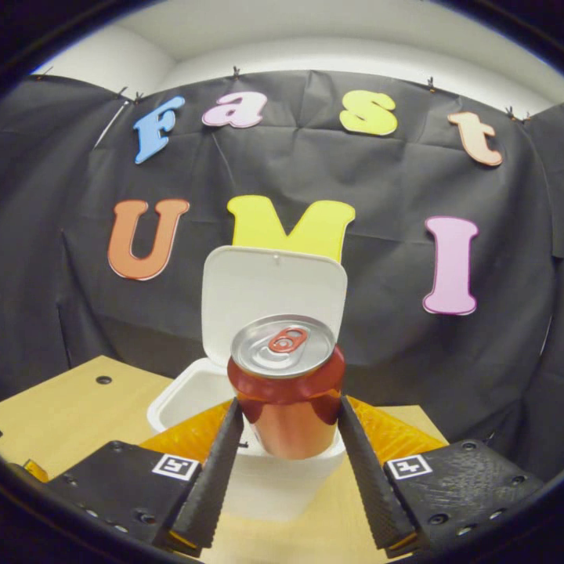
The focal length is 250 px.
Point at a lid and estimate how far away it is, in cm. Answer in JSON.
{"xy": [262, 283], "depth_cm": 33.0}
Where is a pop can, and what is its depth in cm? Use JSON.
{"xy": [287, 359], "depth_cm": 10.6}
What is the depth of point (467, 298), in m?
0.57
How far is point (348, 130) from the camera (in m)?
0.62
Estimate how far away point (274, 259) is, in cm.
32.3
